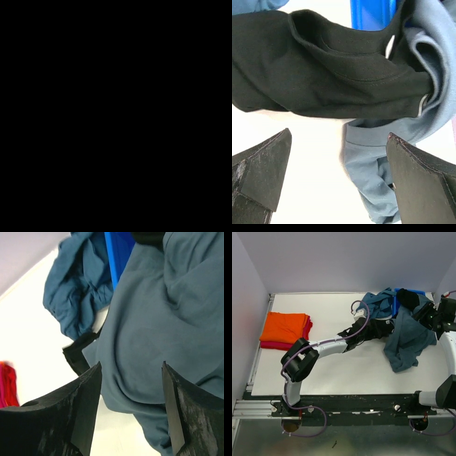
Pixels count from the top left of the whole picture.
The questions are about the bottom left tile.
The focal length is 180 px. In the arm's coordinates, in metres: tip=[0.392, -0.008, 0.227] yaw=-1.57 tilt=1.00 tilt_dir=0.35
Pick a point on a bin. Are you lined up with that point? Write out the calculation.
Bin: at (119, 250)
Where the gripper would land if lowered straight down: (190, 359)
Error right in the image ≈ -0.097 m
Error up in the image ≈ 0.189 m
Image right, in the arm's axes = (cos(yaw), sin(yaw)) = (cos(-1.57), sin(-1.57)) = (0.001, -1.000)
Image up, in the arm's axes = (-sin(yaw), cos(yaw)) = (1.000, 0.001)
Move = error right × image right + error up × image up = -0.097 × (0.001, -1.000) + 0.189 × (1.000, 0.001) = (0.189, 0.097) m
New position = tip + move = (0.392, -0.008) + (0.189, 0.097) = (0.581, 0.089) m
Length of the move = √(0.189² + 0.097²) = 0.212 m
Lined up (within 0.02 m)? 0.212 ≥ 0.02, so no
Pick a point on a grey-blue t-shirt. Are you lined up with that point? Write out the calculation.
Grey-blue t-shirt: at (198, 302)
Where the gripper would land if lowered straight down: (190, 359)
Error right in the image ≈ 0.040 m
Error up in the image ≈ 0.068 m
Image right, in the arm's axes = (cos(yaw), sin(yaw)) = (cos(-1.57), sin(-1.57)) = (0.001, -1.000)
Image up, in the arm's axes = (-sin(yaw), cos(yaw)) = (1.000, 0.001)
Move = error right × image right + error up × image up = 0.040 × (0.001, -1.000) + 0.068 × (1.000, 0.001) = (0.068, -0.040) m
New position = tip + move = (0.392, -0.008) + (0.068, -0.040) = (0.460, -0.048) m
Length of the move = √(0.068² + (-0.040)²) = 0.079 m
Lined up (within 0.02 m)? 0.079 ≥ 0.02, so no
